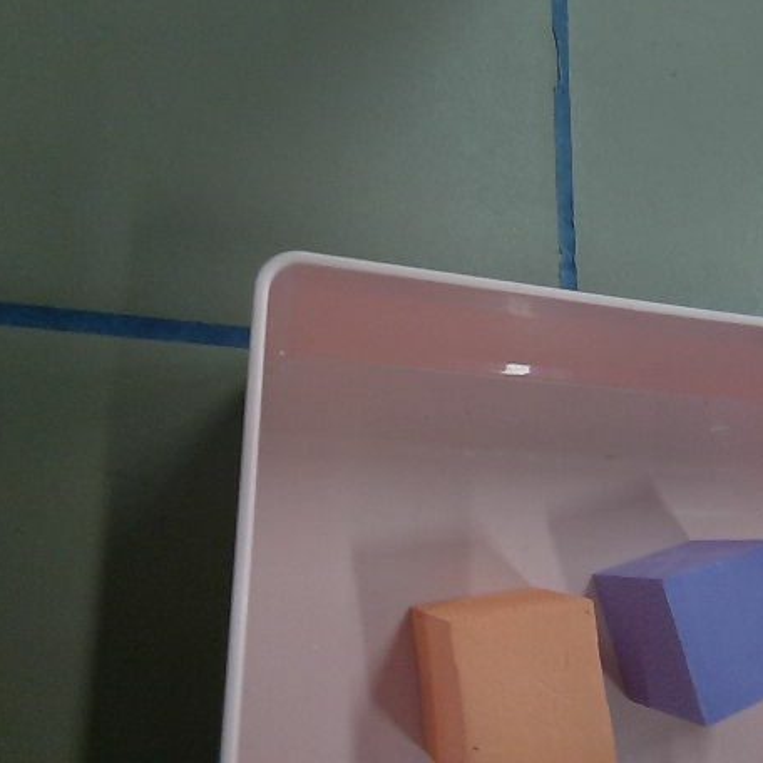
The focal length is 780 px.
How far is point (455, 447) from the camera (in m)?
0.373
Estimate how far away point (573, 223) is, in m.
0.425
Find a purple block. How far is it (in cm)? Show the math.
Position in the image: (703, 624)
Opposite edges: (677, 547), (731, 713)
Size in the image = √((731 − 677)² + (713 − 547)²) = 175 px
Real size ≈ 7.6 cm
Depth = focal length × real size ÷ size in the image = 780 × 7.6 ÷ 175 = 33.9 cm
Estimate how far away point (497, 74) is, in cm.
43.2
